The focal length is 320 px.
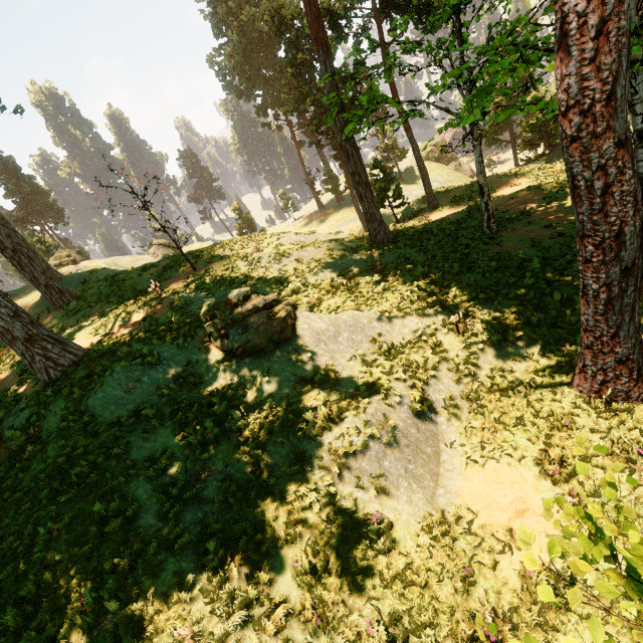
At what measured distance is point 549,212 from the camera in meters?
15.6

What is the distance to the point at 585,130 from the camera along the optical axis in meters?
4.76

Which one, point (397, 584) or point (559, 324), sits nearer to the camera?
point (397, 584)

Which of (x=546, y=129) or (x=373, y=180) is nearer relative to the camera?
(x=373, y=180)

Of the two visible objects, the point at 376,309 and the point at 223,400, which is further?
the point at 376,309

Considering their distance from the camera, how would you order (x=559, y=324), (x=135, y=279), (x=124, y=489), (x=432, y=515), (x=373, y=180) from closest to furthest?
1. (x=432, y=515)
2. (x=124, y=489)
3. (x=559, y=324)
4. (x=135, y=279)
5. (x=373, y=180)

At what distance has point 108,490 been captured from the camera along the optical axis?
7555mm

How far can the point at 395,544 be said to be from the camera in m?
6.27

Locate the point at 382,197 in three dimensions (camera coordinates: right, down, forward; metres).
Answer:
(5.28, -10.78, 27.92)

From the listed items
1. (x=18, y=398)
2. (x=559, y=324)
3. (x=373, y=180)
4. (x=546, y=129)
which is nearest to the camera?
(x=559, y=324)

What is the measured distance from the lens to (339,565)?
20.0 ft

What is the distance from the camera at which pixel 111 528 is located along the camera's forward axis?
6676mm

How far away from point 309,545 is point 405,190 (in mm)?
51248

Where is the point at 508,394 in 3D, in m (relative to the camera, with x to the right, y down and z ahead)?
(4.92, 1.91, 8.45)

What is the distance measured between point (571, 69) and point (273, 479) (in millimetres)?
9054

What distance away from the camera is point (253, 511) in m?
7.19

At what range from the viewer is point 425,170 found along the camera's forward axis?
82.1ft

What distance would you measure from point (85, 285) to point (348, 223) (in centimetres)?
3327

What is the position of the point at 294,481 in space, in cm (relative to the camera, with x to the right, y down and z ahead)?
(-62, 375, 753)

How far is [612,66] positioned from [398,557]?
8.41 m

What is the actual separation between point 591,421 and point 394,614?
18.6 ft

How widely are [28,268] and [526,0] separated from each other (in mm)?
28962

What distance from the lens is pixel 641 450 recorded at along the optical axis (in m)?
6.09
